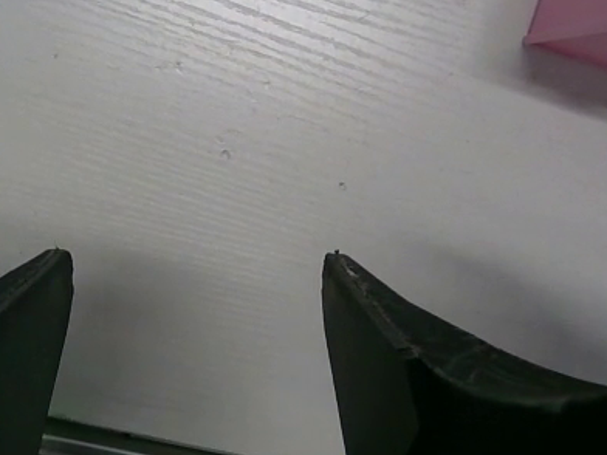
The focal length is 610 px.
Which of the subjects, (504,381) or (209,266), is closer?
(504,381)

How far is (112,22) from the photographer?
237 millimetres

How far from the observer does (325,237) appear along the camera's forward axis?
0.278 meters

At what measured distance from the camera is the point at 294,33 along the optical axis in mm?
257

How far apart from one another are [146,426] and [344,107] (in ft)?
0.553

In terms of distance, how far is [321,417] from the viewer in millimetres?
294

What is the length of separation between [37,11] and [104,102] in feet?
0.147

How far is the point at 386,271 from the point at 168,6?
15.2 cm

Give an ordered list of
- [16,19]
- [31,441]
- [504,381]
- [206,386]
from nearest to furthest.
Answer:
[504,381]
[31,441]
[16,19]
[206,386]

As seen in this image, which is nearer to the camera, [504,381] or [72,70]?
[504,381]

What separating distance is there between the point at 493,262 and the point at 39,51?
224 millimetres

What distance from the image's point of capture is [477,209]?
0.294 m

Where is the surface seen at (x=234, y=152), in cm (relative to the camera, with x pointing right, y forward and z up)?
(-3.0, 26.0, 3.2)

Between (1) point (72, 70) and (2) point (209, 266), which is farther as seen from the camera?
(2) point (209, 266)

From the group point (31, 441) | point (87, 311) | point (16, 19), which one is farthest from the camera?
point (87, 311)

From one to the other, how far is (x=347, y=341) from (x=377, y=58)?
0.583 ft

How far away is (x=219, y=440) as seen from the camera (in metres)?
0.283

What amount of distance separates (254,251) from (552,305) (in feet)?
0.489

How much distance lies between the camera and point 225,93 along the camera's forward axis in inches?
10.02

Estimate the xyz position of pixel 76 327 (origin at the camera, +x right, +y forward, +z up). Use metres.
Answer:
(-0.099, 0.256, -0.044)

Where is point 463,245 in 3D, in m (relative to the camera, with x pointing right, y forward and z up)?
(0.073, 0.296, -0.008)

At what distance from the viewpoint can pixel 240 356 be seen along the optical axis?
0.912ft

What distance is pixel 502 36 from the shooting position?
0.923ft
